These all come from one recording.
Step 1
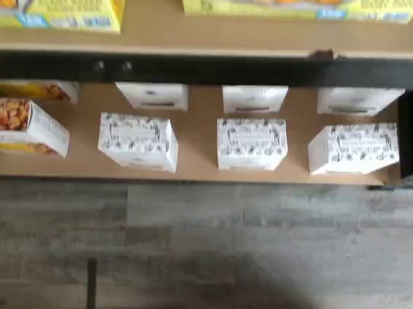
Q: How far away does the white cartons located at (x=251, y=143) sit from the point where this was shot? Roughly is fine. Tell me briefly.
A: About 77 centimetres from the camera.
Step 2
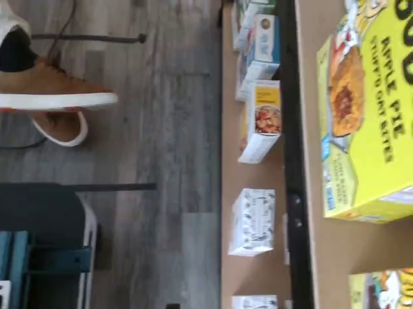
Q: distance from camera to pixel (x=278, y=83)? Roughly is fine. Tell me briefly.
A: 87 centimetres.
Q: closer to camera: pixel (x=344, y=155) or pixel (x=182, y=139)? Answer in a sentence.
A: Pixel (x=344, y=155) is closer to the camera.
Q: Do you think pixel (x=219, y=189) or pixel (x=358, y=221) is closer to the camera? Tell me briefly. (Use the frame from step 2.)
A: Should be pixel (x=358, y=221).
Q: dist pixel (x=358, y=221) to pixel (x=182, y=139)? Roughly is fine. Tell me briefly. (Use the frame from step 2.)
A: approx 82 centimetres
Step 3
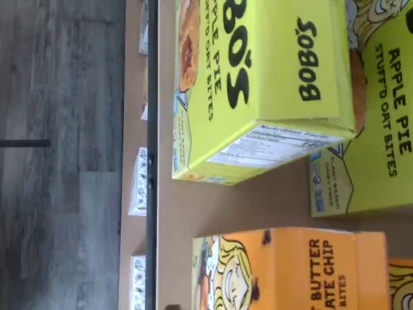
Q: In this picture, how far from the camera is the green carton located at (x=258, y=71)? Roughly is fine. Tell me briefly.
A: Somewhere near 16 centimetres.
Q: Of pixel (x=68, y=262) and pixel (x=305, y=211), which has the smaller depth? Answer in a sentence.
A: Pretty sure it's pixel (x=305, y=211).
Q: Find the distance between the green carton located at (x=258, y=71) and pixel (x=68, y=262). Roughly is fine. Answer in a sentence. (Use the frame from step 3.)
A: They're about 89 centimetres apart.
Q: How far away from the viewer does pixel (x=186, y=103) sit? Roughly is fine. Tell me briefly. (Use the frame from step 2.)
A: 115 centimetres.
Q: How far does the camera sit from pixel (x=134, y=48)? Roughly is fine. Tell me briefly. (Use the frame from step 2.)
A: Maybe 120 centimetres.
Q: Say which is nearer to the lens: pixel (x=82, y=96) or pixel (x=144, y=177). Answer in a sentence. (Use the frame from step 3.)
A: It looks like pixel (x=144, y=177) is nearer.
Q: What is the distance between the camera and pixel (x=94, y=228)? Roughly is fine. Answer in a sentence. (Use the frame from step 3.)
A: It's roughly 96 centimetres from the lens.
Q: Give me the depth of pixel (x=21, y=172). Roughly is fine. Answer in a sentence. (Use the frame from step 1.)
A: That's 96 centimetres.
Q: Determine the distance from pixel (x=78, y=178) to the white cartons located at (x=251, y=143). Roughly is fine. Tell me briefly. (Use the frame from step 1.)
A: Straight line: 46 centimetres.
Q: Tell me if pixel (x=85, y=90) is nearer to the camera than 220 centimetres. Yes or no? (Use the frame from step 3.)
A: Yes.
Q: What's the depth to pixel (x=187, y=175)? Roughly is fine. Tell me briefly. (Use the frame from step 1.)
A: Looks like 95 centimetres.
